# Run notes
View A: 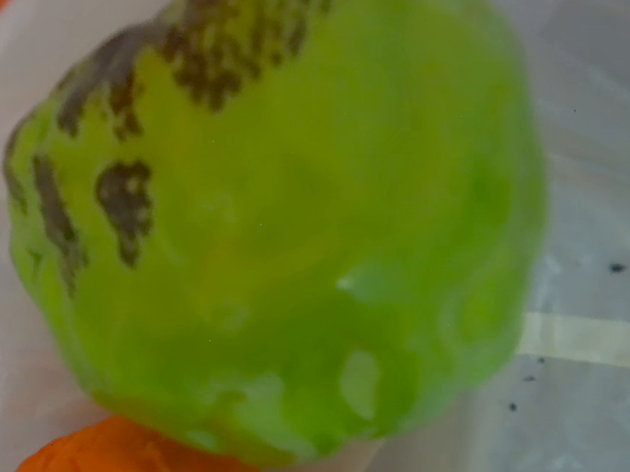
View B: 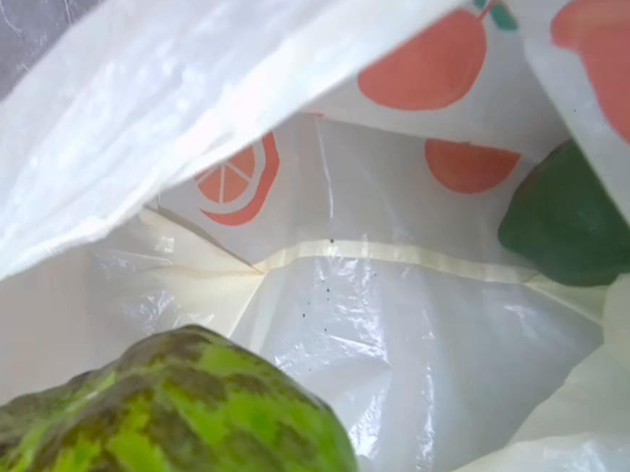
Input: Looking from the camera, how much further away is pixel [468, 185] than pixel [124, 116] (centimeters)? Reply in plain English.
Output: Roughly 21.5 centimeters.
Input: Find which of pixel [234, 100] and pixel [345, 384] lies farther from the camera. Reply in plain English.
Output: It's pixel [345, 384].
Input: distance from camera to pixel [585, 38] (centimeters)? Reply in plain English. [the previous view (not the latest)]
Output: 12.6 centimeters, roughly.
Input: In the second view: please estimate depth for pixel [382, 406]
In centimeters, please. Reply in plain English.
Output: 28.5 centimeters or so.
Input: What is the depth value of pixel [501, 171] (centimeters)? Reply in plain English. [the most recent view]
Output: Around 29.5 centimeters.
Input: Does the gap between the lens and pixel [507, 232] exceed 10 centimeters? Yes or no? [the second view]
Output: yes
